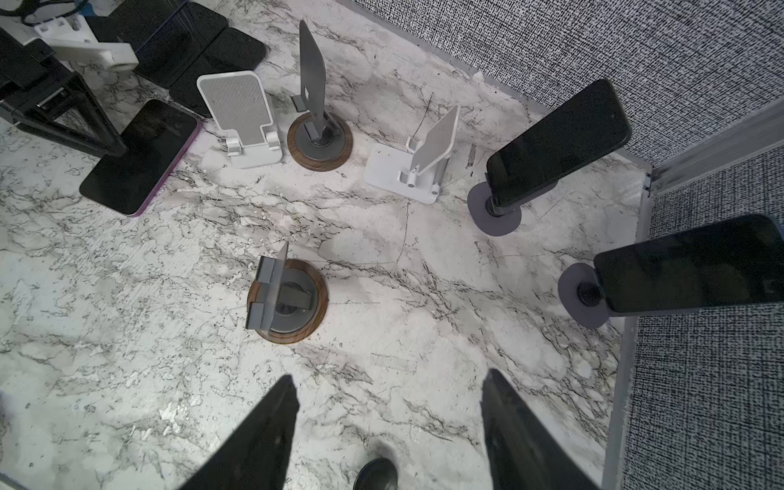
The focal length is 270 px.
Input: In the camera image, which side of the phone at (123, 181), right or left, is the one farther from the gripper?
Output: left
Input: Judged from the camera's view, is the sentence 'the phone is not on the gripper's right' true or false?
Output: true
